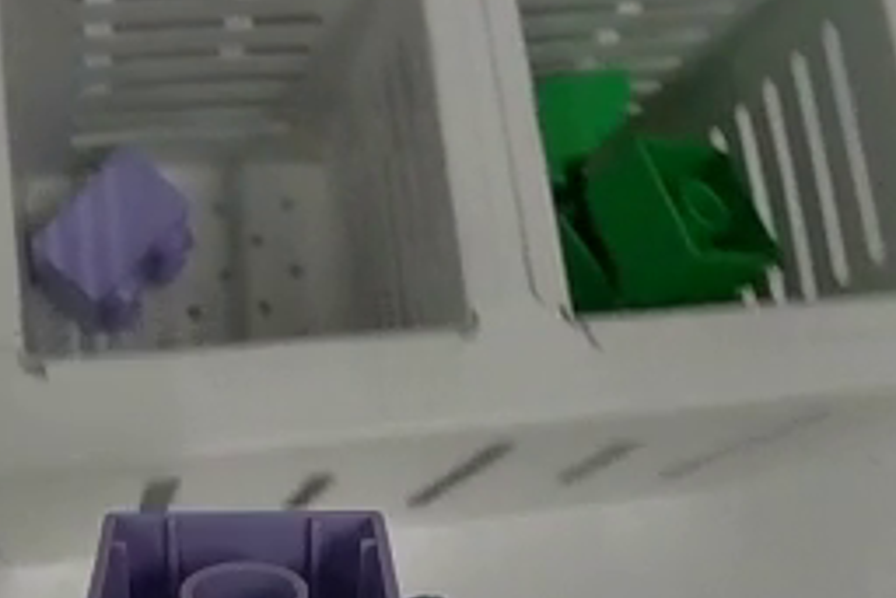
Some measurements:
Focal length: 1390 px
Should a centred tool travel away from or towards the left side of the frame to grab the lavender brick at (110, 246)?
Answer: Towards
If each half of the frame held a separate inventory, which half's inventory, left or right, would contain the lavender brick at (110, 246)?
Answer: Left
